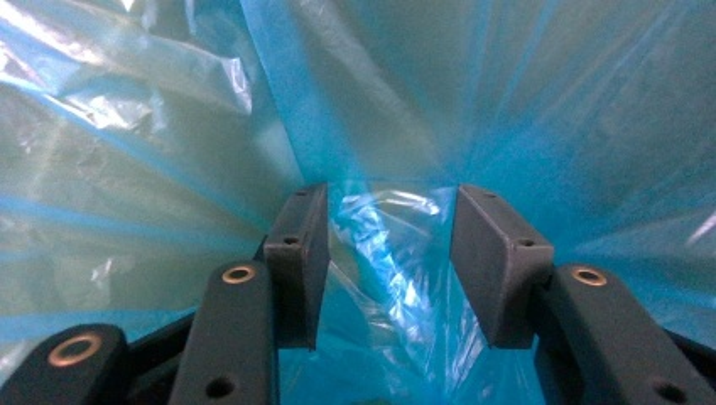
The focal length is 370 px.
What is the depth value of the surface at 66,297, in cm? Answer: 14.9cm from the camera.
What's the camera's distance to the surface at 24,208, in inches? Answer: Around 5.9in.
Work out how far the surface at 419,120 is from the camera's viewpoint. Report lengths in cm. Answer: Somewhere near 14.5cm.
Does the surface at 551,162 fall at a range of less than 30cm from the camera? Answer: Yes.
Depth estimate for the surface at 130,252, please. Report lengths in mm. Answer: About 150mm from the camera.
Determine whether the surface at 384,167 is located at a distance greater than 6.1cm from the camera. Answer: Yes.
